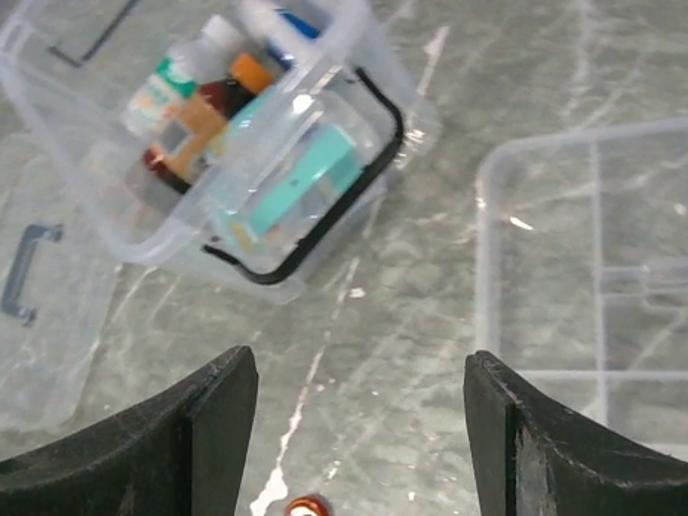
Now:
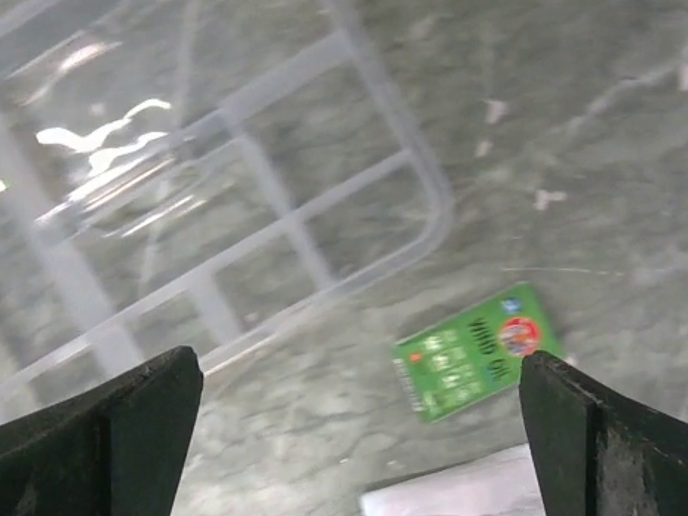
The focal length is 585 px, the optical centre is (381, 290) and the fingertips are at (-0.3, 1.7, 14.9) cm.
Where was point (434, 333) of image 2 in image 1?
out of view
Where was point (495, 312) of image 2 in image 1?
out of view
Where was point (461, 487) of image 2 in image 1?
out of view
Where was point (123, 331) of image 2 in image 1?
[602, 385]
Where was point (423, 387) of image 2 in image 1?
out of view
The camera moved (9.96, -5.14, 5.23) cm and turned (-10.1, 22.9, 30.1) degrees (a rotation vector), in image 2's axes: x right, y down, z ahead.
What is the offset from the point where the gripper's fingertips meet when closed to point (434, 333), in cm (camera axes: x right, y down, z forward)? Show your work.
In image 1: out of view, so can't triangulate
Depth ≈ 22.3 cm
Right of the camera = (x - centre x) × depth / focal length = (434 - 381) × 22.3 / 585 = 2.0 cm
Down from the camera = (y - centre y) × depth / focal length = (333 - 290) × 22.3 / 585 = 1.6 cm
From the fingertips = (right, down, depth) - fingertips = (2.0, 1.6, 22.3) - (-0.3, 1.7, 14.9) = (2.3, -0.1, 7.4) cm
If I closed now, would that point be between the fingertips? no
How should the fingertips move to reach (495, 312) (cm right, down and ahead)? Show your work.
In image 1: out of view, so can't triangulate
Depth ≈ 22.2 cm
Right of the camera = (x - centre x) × depth / focal length = (495 - 381) × 22.2 / 585 = 4.3 cm
Down from the camera = (y - centre y) × depth / focal length = (312 - 290) × 22.2 / 585 = 0.8 cm
From the fingertips = (right, down, depth) - fingertips = (4.3, 0.8, 22.2) - (-0.3, 1.7, 14.9) = (4.6, -0.9, 7.3) cm
If I closed now, would that point be between the fingertips? no
